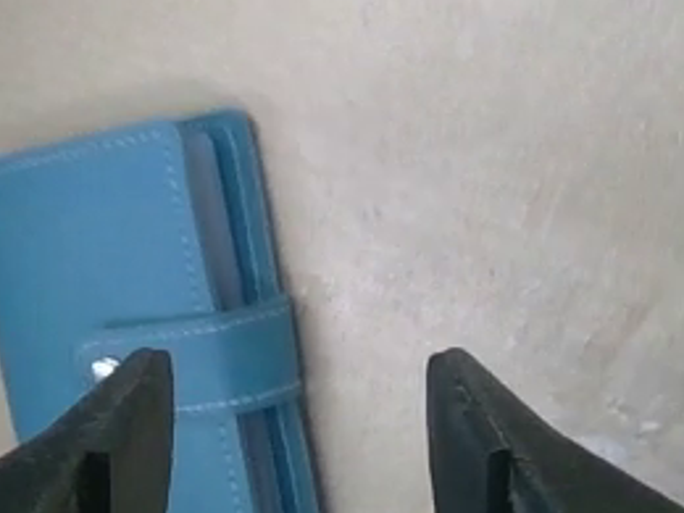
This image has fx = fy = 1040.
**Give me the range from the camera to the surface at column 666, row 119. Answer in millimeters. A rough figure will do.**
184 millimeters

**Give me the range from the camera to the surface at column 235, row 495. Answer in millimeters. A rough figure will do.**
218 millimeters

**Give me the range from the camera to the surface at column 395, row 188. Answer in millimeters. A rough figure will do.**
211 millimeters

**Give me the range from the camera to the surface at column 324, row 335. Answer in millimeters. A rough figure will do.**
226 millimeters

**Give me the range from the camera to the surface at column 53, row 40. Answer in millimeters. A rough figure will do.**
248 millimeters

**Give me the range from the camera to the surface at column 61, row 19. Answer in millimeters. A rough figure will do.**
246 millimeters

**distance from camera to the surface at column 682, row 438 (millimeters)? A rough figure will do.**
192 millimeters

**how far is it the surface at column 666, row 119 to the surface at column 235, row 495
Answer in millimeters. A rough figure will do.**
114 millimeters

